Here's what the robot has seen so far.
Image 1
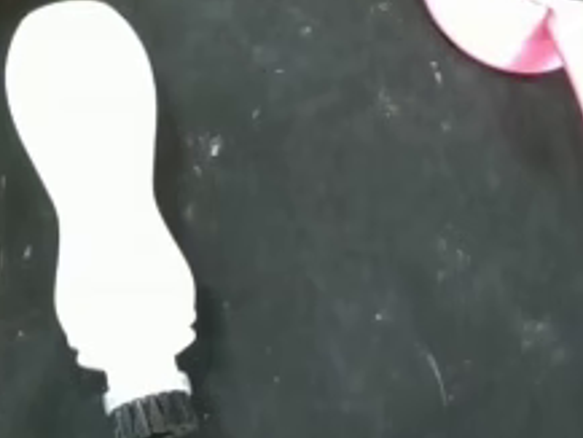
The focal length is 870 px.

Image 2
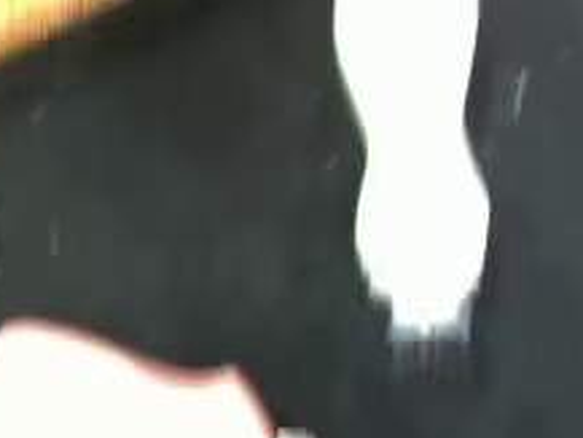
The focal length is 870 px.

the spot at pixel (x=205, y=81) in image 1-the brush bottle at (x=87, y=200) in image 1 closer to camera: The brush bottle at (x=87, y=200) in image 1
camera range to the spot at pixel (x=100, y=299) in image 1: 265 mm
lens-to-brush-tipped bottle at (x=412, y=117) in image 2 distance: 297 mm
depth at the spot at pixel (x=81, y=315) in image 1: 267 mm
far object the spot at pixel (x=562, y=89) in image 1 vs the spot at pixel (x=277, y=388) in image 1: The spot at pixel (x=562, y=89) in image 1
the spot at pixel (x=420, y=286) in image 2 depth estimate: 282 mm
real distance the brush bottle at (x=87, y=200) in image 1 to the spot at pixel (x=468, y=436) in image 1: 152 mm
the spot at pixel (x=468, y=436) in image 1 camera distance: 300 mm
